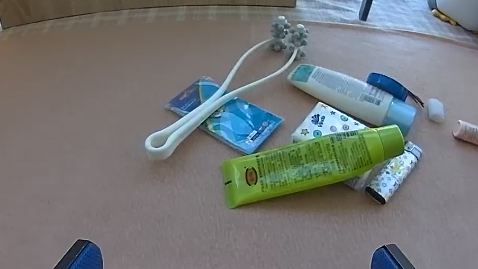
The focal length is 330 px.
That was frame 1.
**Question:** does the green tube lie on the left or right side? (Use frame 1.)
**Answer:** right

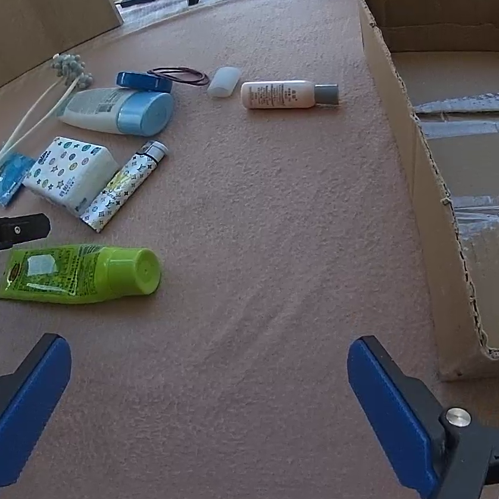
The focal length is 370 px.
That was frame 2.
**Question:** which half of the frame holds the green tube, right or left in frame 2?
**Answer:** left

